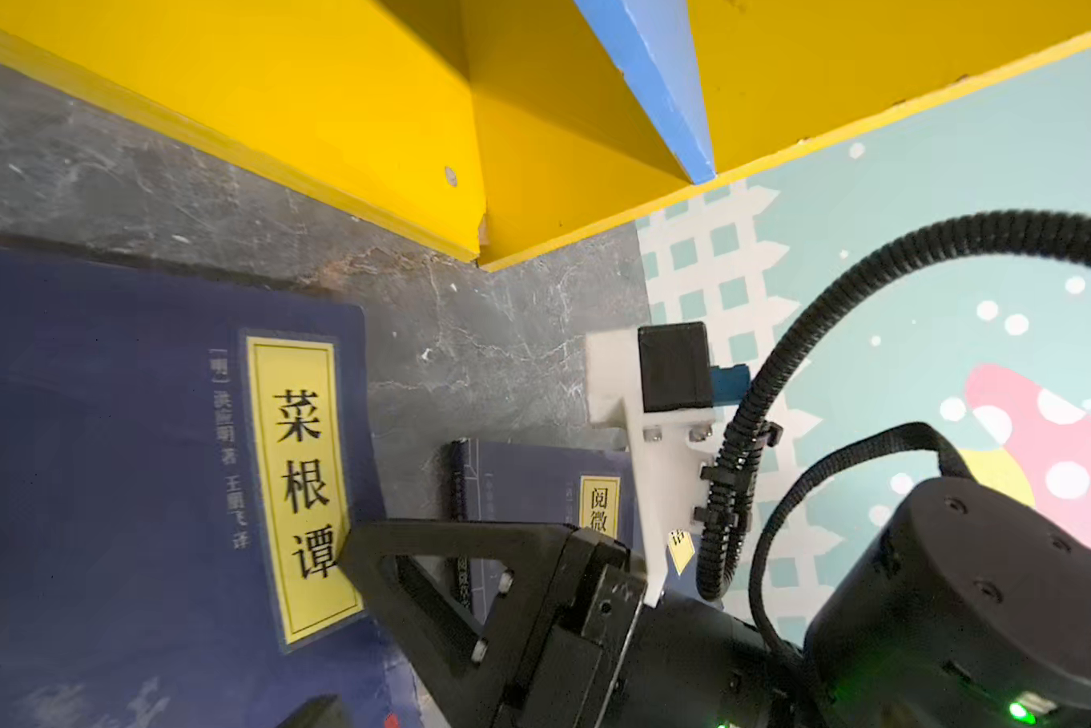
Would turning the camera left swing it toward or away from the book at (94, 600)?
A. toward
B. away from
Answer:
A
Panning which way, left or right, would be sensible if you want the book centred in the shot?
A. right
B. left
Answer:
B
